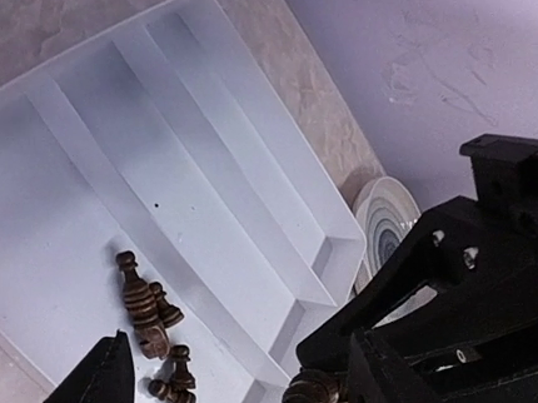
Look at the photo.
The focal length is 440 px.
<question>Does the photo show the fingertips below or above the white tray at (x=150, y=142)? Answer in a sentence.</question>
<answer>In the photo, the fingertips are below the white tray at (x=150, y=142).</answer>
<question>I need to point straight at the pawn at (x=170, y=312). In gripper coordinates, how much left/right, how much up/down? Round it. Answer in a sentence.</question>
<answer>Move the gripper 1 inch to the left and 4 inches down.</answer>
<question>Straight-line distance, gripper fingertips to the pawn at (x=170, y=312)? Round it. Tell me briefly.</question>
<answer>Close to 6 inches.</answer>
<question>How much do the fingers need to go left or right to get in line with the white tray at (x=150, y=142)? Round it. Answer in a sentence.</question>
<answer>My estimate is 2 inches to the left.</answer>
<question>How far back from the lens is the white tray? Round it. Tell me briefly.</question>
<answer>Somewhere near 11 inches.</answer>
